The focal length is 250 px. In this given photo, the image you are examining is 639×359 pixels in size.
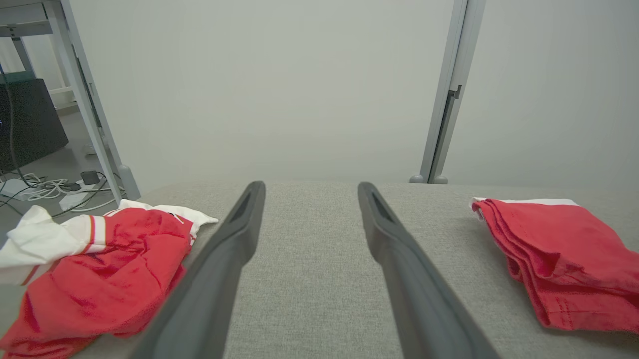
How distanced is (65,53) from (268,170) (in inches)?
28.10

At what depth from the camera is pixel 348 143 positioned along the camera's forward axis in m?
0.711

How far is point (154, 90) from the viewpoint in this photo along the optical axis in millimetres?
689

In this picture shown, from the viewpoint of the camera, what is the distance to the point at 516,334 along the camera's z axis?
199mm

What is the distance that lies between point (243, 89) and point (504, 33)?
659 mm

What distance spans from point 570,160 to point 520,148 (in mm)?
160

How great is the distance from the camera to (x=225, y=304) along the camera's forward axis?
66 mm

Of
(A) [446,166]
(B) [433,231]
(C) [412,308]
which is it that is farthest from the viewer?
(A) [446,166]

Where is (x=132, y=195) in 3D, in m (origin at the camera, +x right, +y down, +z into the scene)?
(-0.672, 0.077, 0.867)

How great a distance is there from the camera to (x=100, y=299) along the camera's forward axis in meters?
0.190

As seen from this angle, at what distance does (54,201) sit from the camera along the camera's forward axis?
0.996 meters

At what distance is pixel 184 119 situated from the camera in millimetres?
723

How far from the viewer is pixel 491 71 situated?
592 millimetres

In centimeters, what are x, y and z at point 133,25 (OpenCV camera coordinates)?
(-48.2, -38.8, 61.2)

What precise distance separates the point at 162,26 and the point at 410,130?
70.7 cm

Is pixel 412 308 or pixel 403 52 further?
pixel 403 52

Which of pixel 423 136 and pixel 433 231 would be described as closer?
pixel 433 231

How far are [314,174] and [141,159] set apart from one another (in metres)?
0.580

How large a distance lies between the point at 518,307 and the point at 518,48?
62.1 cm

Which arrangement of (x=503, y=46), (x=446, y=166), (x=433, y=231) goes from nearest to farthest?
1. (x=433, y=231)
2. (x=503, y=46)
3. (x=446, y=166)

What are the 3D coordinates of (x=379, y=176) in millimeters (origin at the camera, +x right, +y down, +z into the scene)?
(187, 8, 749)

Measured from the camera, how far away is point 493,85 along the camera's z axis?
60.6 cm

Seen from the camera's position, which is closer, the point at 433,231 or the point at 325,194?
the point at 433,231
